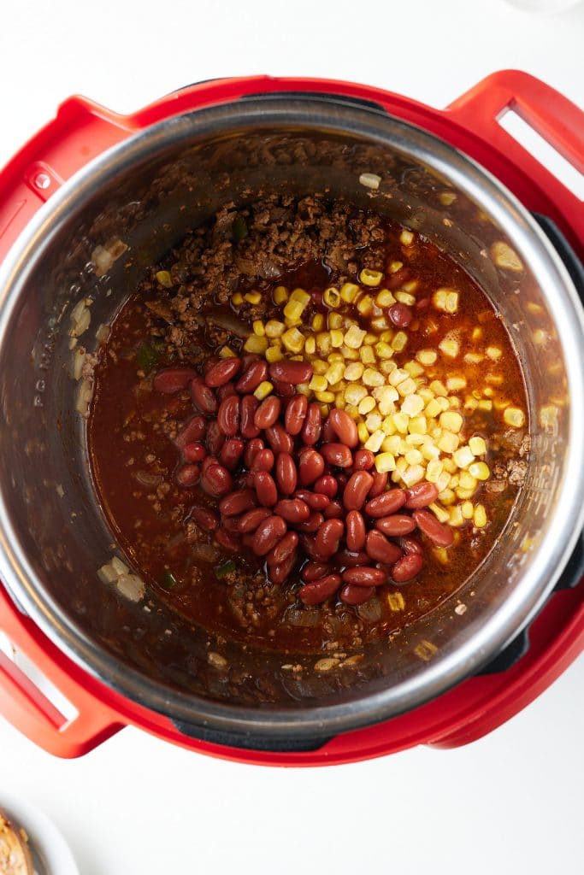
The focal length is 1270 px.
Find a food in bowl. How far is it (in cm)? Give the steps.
Location: (304, 426)
Edges: (266, 647), (364, 178)
Size in pixels = sqrt((364 - 266)**2 + (647 - 178)**2) = 479 px
Actual size ~ 21.4 cm
Depth = focal length * actual size / size in pixels = 1270 * 21.4 / 479 = 56.7 cm
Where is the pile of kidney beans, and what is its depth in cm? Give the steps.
Location: (295, 481)
Edges: (167, 368), (410, 578)
Size in pixels = sqrt((410 - 167)**2 + (578 - 368)**2) = 321 px
Actual size ~ 14.2 cm
Depth = focal length * actual size / size in pixels = 1270 * 14.2 / 321 = 56.2 cm
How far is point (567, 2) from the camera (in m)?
0.562
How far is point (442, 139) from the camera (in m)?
0.482
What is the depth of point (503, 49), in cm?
57.0
